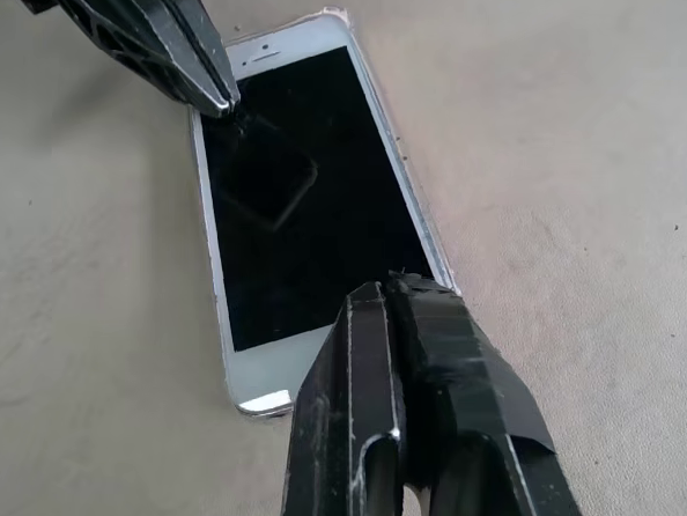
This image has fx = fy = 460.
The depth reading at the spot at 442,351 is 6.5 centimetres.
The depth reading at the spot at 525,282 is 11.3 centimetres.
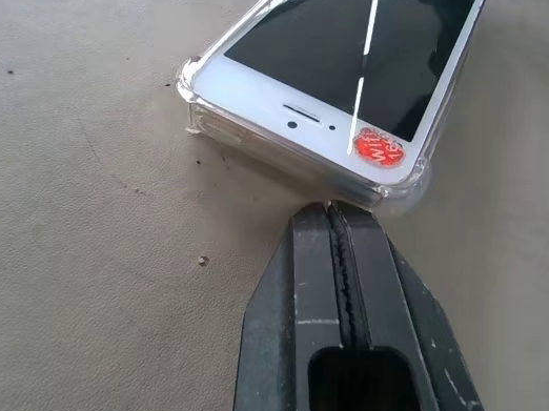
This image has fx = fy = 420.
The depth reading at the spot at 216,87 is 9.7 centimetres.
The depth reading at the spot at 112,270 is 9.1 centimetres.
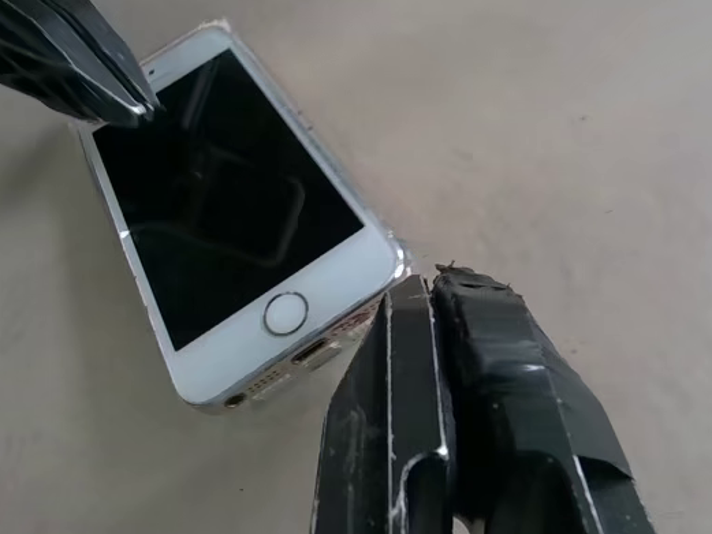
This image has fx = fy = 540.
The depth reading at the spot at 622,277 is 12.3 centimetres.
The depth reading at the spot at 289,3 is 19.0 centimetres.
